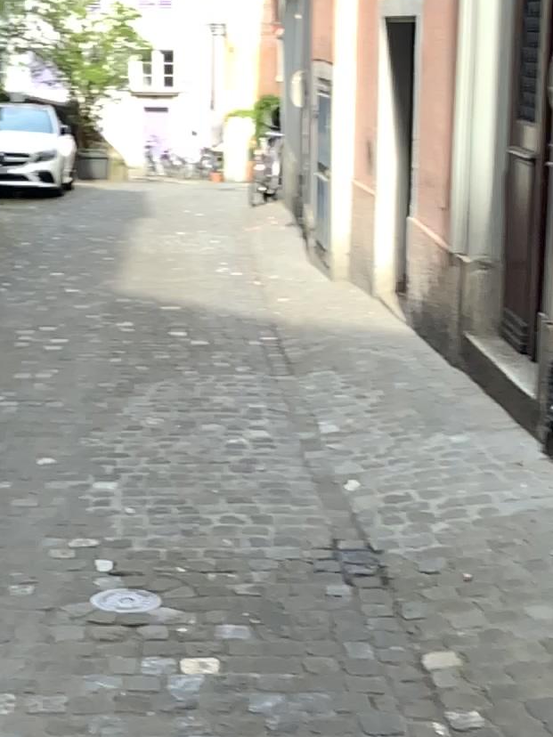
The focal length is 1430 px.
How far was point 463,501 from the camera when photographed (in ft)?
15.2

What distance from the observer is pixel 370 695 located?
129 inches

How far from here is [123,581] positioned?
12.9ft

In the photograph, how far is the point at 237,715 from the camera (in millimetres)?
3170

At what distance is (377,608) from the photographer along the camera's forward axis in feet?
12.4

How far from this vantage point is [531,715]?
3170 millimetres
